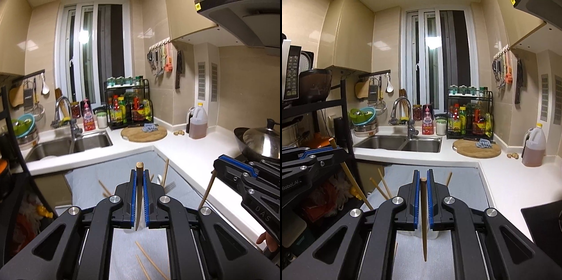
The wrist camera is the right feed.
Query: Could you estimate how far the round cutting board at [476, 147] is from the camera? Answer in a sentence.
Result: The depth is 34.2 inches.
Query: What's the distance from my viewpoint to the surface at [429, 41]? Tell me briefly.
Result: Estimated at 45.6 inches.
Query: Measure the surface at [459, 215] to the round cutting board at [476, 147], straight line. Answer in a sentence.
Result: That's roughly 34.6 inches.
